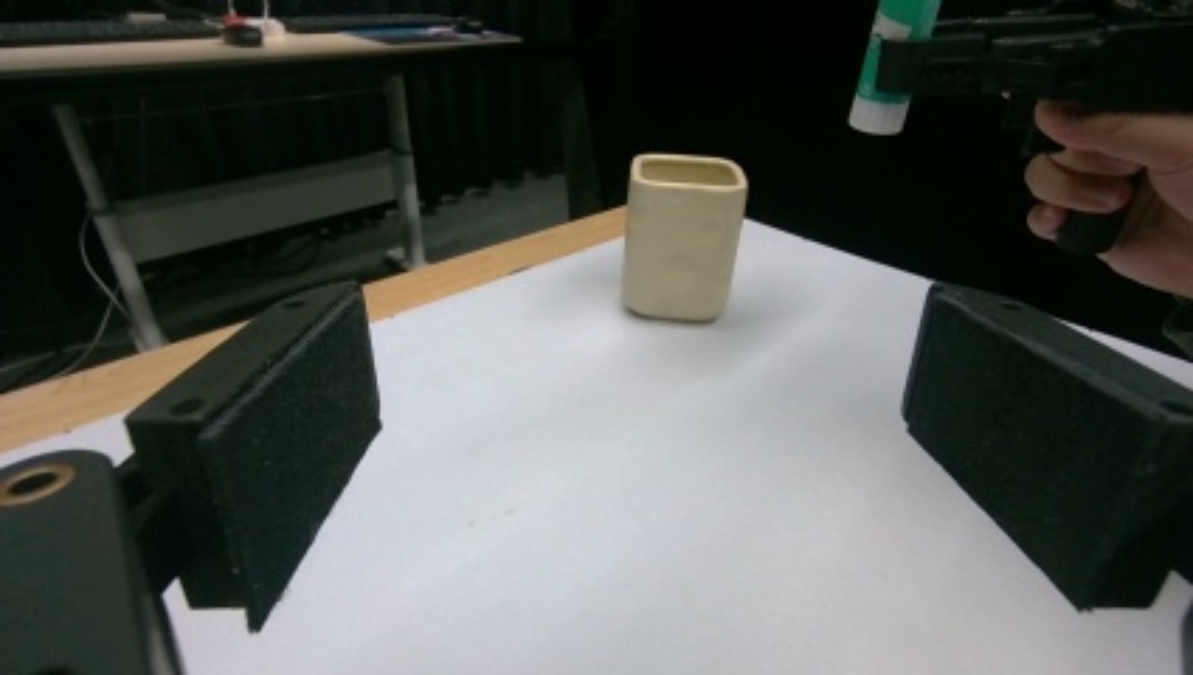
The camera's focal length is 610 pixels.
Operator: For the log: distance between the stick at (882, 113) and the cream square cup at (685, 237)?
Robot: 0.165 m
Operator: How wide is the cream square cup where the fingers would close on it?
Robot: 0.079 m
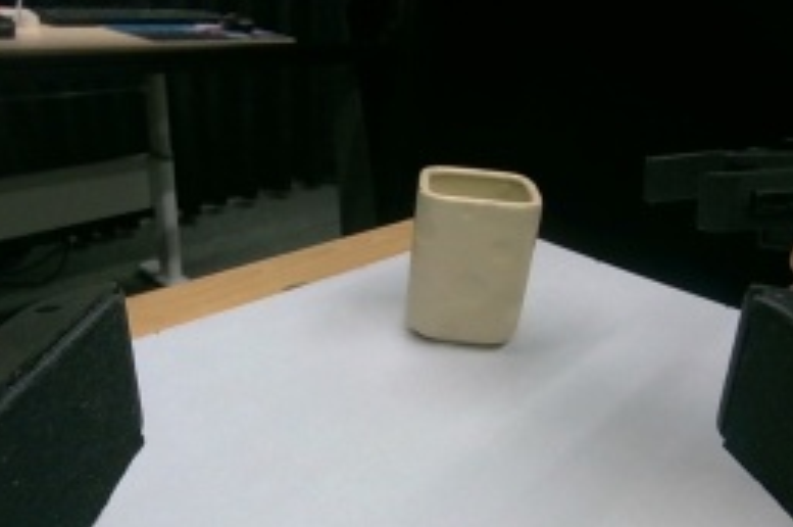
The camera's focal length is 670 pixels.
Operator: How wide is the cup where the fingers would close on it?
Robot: 0.082 m
